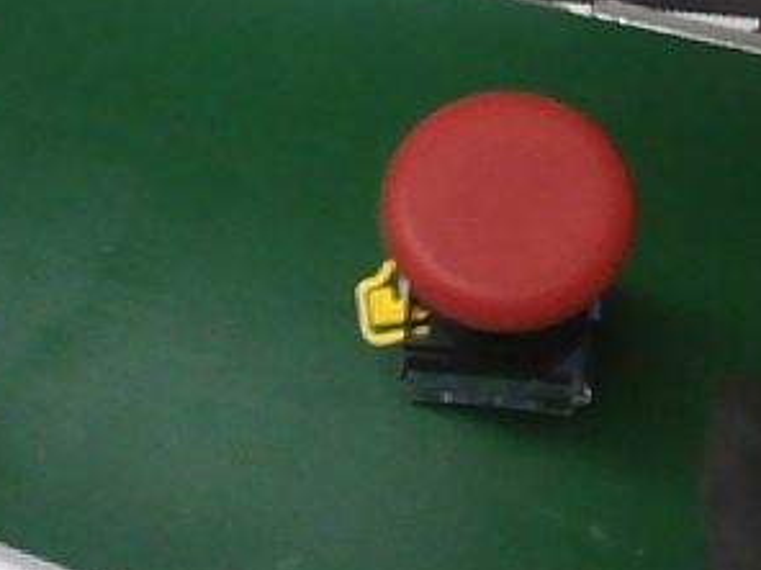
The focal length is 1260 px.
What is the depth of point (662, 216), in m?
0.264
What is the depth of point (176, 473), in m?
0.252
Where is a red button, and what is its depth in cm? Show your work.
Pixel: (507, 188)
Edge pixels: (384, 211), (633, 211)
Size in the image = 633 − 384 = 249 px
Physical size ≈ 3.8 cm
Depth = focal length × physical size ÷ size in the image = 1260 × 3.8 ÷ 249 = 19.2 cm
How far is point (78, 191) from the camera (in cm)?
28.1
